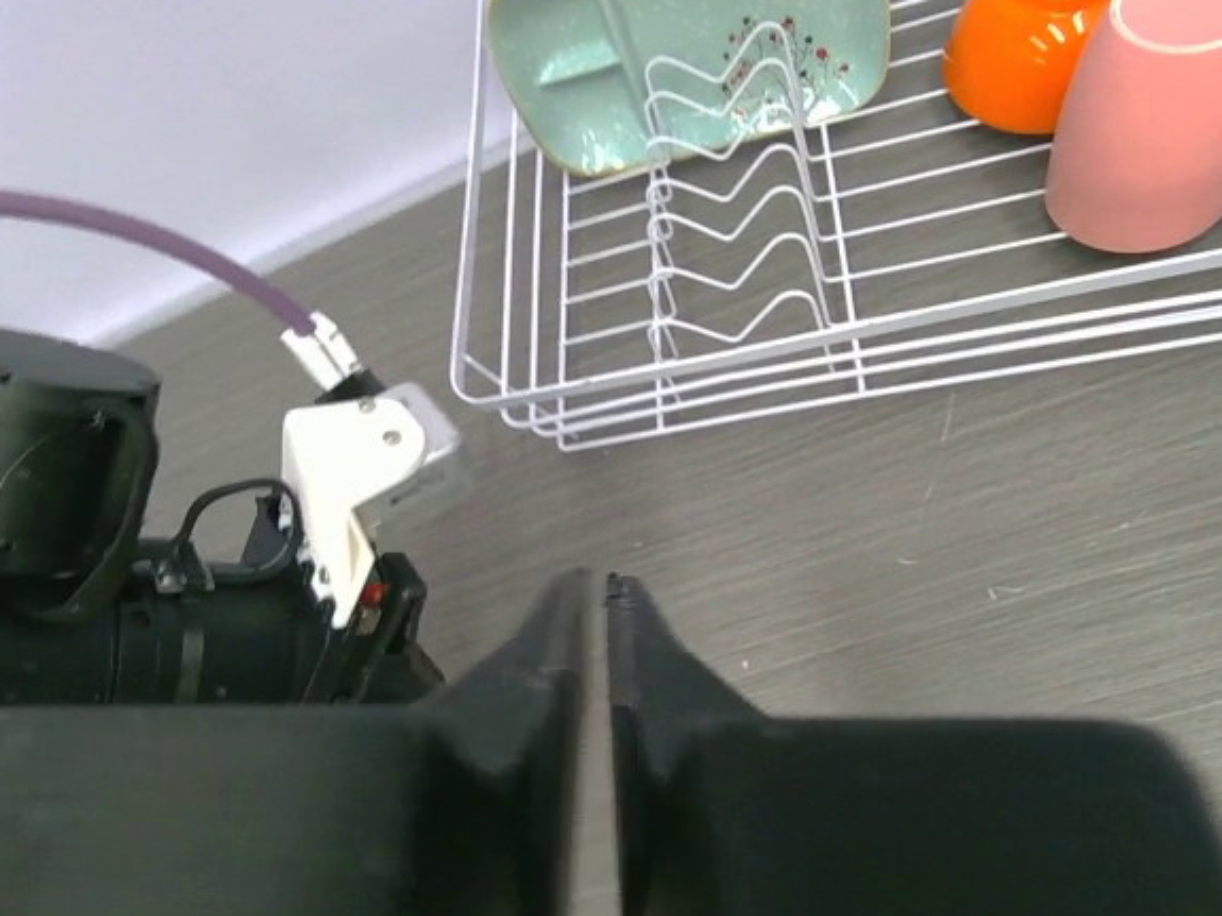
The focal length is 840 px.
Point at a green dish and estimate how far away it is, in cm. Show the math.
Pixel: (570, 52)
Edges: (504, 82), (880, 82)
Span in pixels = 880 − 504 = 376 px
Physical span ≈ 22.2 cm
Distance = focal length × physical span ÷ span in pixels = 840 × 22.2 ÷ 376 = 49.6 cm
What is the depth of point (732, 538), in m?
0.45
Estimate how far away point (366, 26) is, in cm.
55.0
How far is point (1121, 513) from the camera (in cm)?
38.6
